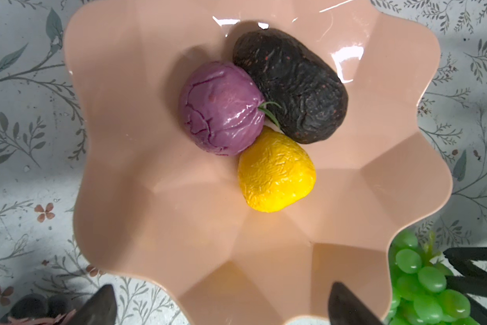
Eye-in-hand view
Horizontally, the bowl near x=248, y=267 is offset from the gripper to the right.
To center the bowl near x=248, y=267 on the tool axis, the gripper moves 2.1 centimetres to the right and 6.4 centimetres down.
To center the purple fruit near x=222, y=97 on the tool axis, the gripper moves 0.3 centimetres to the right and 4.3 centimetres up.
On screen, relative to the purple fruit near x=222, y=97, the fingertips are lower.
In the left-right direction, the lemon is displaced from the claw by 3.7 centimetres to the right.
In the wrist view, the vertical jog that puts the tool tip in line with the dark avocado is 4.8 centimetres up.
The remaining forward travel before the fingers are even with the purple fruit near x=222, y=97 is 8.9 centimetres.
